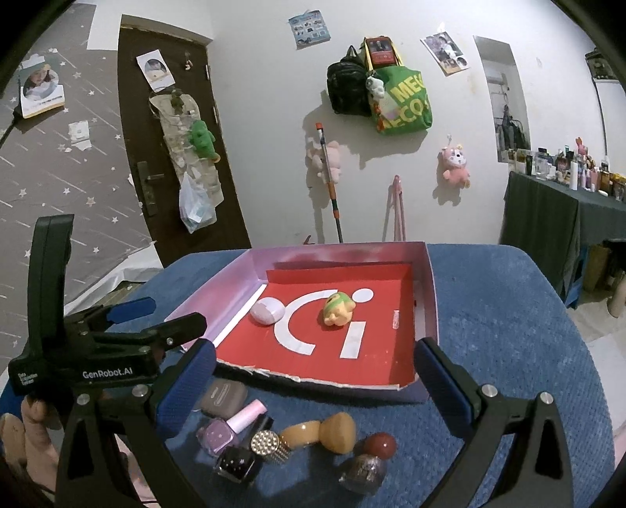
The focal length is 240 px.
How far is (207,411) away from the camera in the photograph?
208 millimetres

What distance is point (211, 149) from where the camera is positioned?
1138mm

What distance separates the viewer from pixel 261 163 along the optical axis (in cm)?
142.7

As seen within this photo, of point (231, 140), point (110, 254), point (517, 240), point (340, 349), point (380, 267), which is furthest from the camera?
point (231, 140)

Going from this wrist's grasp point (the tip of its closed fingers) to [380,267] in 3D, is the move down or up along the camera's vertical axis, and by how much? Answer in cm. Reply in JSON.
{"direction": "up", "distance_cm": 4.3}

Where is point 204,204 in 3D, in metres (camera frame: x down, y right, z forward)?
(-0.336, -0.551, 1.086)

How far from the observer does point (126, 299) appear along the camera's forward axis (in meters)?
0.533

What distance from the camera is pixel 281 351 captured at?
0.948 ft

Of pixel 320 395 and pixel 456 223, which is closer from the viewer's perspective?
pixel 320 395

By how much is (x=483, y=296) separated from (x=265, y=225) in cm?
153.8

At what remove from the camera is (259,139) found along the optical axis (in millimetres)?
1347

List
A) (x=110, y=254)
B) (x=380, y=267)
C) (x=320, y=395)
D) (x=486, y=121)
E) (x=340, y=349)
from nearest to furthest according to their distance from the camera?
(x=320, y=395)
(x=340, y=349)
(x=380, y=267)
(x=110, y=254)
(x=486, y=121)

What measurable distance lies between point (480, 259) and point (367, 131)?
1127 mm

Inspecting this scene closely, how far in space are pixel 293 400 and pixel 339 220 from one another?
1.232 meters

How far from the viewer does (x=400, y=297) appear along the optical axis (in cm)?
32.9

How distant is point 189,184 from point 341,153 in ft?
2.857

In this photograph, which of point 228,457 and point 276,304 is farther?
point 276,304

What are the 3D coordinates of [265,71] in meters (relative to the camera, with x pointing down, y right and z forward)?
(-1.248, -0.299, 1.090)

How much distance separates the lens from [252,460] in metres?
0.152

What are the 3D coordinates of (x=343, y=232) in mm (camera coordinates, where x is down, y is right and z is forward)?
(-252, 196, 1549)

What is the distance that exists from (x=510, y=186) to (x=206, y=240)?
1.878m

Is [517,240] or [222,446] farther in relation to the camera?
[517,240]

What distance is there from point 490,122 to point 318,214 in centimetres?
131.2

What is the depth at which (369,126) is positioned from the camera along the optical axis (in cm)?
116.9

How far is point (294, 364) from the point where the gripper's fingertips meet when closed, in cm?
15.7

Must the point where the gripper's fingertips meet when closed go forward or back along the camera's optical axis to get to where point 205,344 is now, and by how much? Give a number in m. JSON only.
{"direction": "back", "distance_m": 0.032}

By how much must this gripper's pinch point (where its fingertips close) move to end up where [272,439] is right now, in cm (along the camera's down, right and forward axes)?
(10.2, -3.5, 3.2)
